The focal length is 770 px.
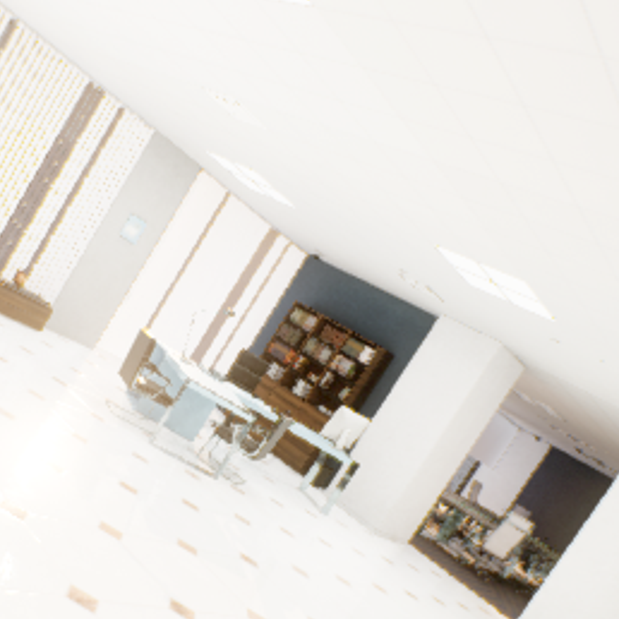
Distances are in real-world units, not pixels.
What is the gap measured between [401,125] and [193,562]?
303cm

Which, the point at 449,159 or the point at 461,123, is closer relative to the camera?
the point at 461,123

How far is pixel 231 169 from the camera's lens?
9.68 meters

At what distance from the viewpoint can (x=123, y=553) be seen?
13.8ft

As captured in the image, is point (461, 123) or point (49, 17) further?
point (49, 17)

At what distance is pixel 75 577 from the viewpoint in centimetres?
354

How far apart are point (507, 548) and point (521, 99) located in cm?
994

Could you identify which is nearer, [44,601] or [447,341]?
[44,601]

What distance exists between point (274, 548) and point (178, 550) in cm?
172

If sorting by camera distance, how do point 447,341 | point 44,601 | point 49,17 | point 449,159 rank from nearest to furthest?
point 44,601 → point 449,159 → point 49,17 → point 447,341

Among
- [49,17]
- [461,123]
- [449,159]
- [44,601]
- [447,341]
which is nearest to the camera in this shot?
[44,601]

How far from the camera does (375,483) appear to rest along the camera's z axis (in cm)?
1057

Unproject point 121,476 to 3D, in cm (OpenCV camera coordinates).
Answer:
(-146, 129, 564)

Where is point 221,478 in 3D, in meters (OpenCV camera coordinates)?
(-0.94, 1.78, 7.75)

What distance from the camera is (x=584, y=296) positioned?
621 cm

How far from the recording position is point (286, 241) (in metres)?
13.2

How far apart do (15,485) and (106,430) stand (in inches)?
101

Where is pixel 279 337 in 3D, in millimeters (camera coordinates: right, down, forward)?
(-562, 498, 12341)

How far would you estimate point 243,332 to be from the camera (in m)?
13.4

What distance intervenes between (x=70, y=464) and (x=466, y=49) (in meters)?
3.58

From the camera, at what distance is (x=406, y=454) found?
34.5 ft

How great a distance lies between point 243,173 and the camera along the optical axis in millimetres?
9524

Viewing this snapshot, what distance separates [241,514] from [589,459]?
14501 millimetres
